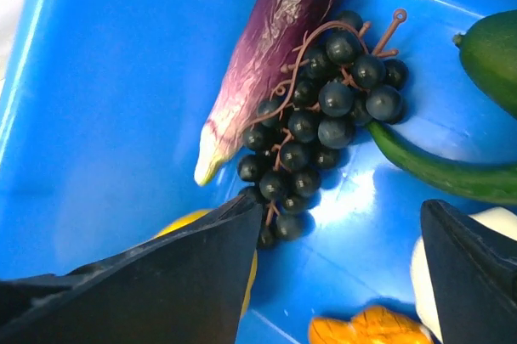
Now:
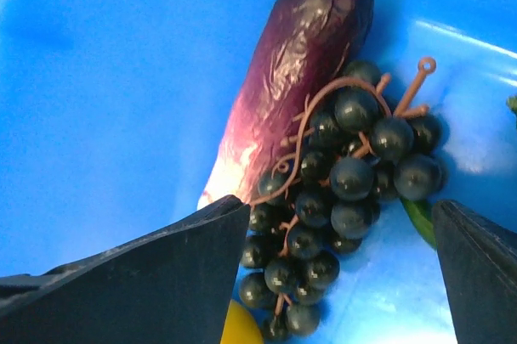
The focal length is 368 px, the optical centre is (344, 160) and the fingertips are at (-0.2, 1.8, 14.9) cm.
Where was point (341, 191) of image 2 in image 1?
[328, 108]
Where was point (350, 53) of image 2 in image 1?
[334, 3]
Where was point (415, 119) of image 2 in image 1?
[388, 60]
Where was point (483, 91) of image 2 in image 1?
[438, 37]
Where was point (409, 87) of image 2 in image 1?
[385, 32]
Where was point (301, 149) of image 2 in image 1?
[296, 77]
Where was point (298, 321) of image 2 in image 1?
[286, 228]
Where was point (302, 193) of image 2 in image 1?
[294, 114]
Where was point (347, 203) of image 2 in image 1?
[332, 118]
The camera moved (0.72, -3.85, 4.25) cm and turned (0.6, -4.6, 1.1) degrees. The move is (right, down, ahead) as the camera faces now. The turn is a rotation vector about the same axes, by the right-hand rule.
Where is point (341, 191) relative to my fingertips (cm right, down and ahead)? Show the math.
Match in image 1: (328, 108)
Lens distortion: small
Without the rotation = (328, 108) rotated by (-0.6, 4.6, -1.1) degrees = (357, 112)
Disparity in y = 112 - 191 = -79 px
Pixels from centre = 112 - 160 = -48 px
Depth = (focal length · move down - pixels from centre · move ahead) / disparity = (368 · (-3.85) - (-48) · 4.25) / (-79) = (-1416.8 - (-204)) / (-79) = -1212.8 / (-79) = 15.4 cm
Right of the camera = (x - centre x) · depth / focal length = (341 - 344) · 15.4 / 368 = -0.1 cm
Down from the camera = (y - centre y) · depth / focal length = (191 - 160) · 15.4 / 368 = 1.3 cm
From the fingertips = (right, down, depth) - fingertips = (-0.1, 1.3, 15.4) - (-0.2, 1.8, 14.9) = (0.1, -0.5, 0.5) cm
Between the fingers? maybe
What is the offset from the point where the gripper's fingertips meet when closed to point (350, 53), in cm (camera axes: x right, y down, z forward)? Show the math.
Match in image 1: (334, 3)
Lens distortion: small
Without the rotation = (334, 3) rotated by (-0.6, 4.6, -1.1) degrees = (361, 7)
Disparity in y = 7 - 53 = -46 px
Pixels from centre = 7 - 160 = -153 px
Depth = (focal length · move down - pixels from centre · move ahead) / disparity = (368 · (-3.85) - (-153) · 4.25) / (-46) = (-1416.8 - (-650.25)) / (-46) = -766.55 / (-46) = 16.7 cm
Right of the camera = (x - centre x) · depth / focal length = (350 - 344) · 16.7 / 368 = 0.3 cm
Down from the camera = (y - centre y) · depth / focal length = (53 - 160) · 16.7 / 368 = -4.9 cm
From the fingertips = (right, down, depth) - fingertips = (0.3, -4.9, 16.7) - (-0.2, 1.8, 14.9) = (0.5, -6.7, 1.8) cm
Between the fingers? no
